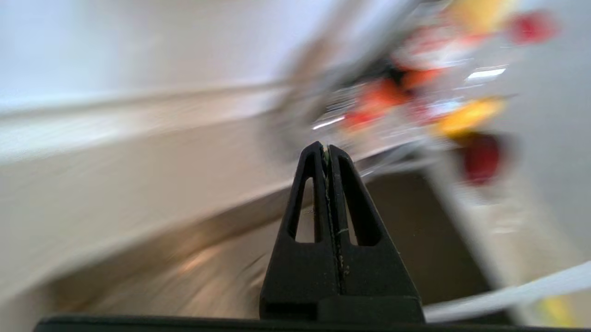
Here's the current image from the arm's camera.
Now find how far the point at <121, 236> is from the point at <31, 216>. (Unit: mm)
About 61 mm
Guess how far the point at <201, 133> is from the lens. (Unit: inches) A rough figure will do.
About 13 in
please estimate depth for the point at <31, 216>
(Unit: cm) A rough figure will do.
About 22 cm
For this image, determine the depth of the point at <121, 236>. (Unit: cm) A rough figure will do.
About 24 cm
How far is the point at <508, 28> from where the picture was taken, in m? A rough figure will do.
About 0.28 m
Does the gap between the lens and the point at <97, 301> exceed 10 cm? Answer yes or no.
Yes
